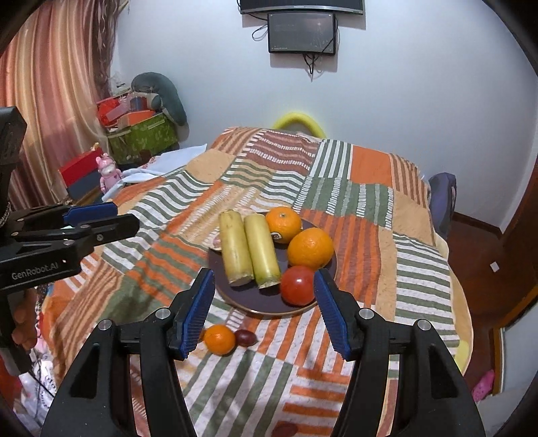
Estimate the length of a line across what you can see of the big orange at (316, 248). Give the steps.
Physical size ~ 6.0 cm
Edges: (289, 243), (332, 252)
Size in the image = sqrt((332 - 289)**2 + (252 - 243)**2) = 44 px
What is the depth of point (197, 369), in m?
0.188
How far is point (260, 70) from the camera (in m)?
1.068
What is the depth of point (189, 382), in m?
0.174
